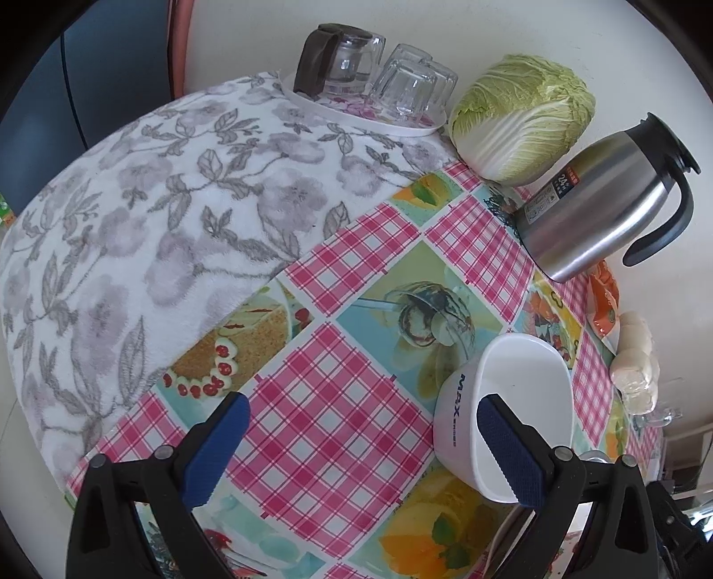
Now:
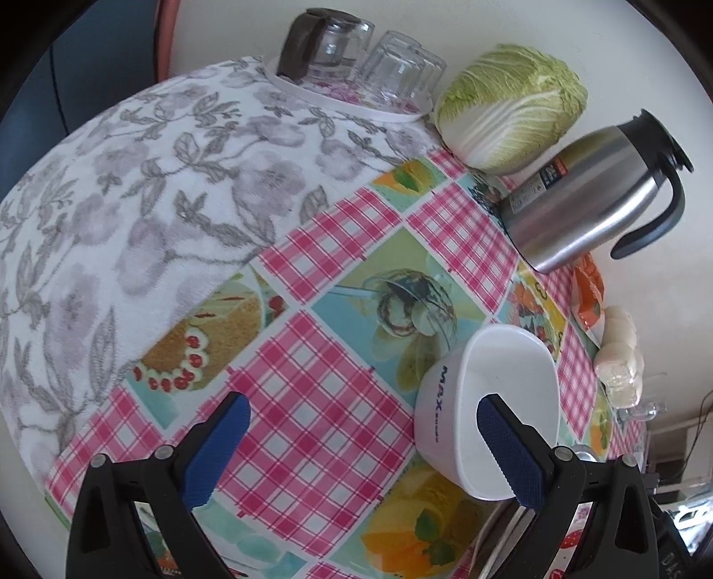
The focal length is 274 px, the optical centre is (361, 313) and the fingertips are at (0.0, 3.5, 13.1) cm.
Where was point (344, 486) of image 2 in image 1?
[365, 489]
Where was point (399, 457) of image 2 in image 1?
[418, 462]
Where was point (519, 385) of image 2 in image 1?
[533, 392]
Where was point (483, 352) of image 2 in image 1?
[498, 361]
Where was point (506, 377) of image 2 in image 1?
[522, 384]
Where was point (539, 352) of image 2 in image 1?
[553, 359]
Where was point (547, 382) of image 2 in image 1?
[561, 389]
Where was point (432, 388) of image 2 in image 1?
[451, 395]
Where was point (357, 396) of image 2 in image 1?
[379, 403]
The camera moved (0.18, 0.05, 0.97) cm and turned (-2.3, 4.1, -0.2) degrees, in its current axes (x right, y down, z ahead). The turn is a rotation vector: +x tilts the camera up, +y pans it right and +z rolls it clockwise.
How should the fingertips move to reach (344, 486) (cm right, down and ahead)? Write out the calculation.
Same point in image 1: (365, 489)
Lens distortion: too large to triangulate
Depth ≈ 15.0 cm
Right of the camera ≈ -1.1 cm
Down from the camera ≈ 11.1 cm
From the fingertips = (right, down, depth) − fingertips = (-1.1, 11.1, 15.0) − (0.0, 3.5, 13.1) = (-1.1, 7.6, 1.9) cm
Would closing now pinch that exact spot? no
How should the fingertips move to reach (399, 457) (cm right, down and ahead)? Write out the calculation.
Same point in image 1: (418, 462)
Lens distortion: too large to triangulate
Depth ≈ 16.8 cm
Right of the camera ≈ 2.6 cm
Down from the camera ≈ 9.9 cm
From the fingertips = (right, down, depth) − fingertips = (2.6, 9.9, 16.8) − (0.0, 3.5, 13.1) = (2.6, 6.4, 3.7) cm
Would closing now pinch that exact spot? no
